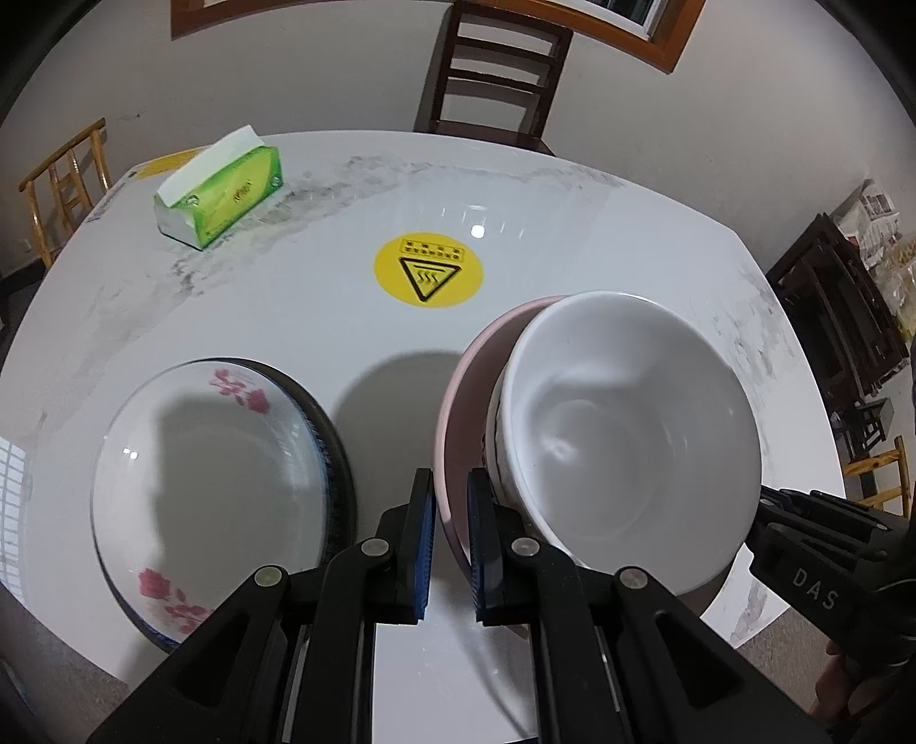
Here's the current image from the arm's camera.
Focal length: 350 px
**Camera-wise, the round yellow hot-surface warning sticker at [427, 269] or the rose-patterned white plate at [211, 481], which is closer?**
The rose-patterned white plate.

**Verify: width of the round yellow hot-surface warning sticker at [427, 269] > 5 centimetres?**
Yep.

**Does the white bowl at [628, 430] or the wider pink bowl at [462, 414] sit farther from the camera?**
The white bowl.

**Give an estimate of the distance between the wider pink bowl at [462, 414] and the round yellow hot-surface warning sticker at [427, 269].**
Approximately 212 millimetres.

